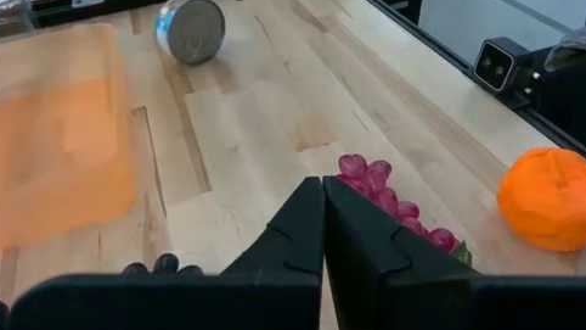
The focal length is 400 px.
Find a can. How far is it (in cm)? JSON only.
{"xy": [190, 16], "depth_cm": 47.9}
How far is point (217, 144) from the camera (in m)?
0.40
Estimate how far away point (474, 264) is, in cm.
29.0
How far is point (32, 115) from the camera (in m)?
0.46
